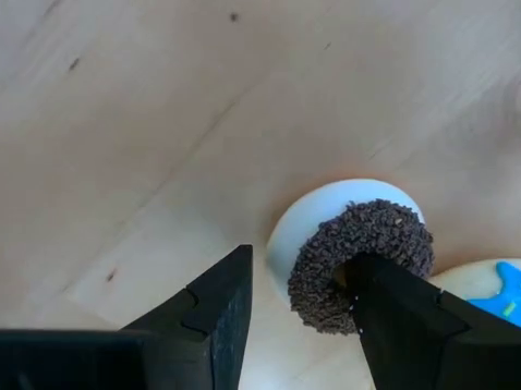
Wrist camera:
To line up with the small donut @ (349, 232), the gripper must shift right.
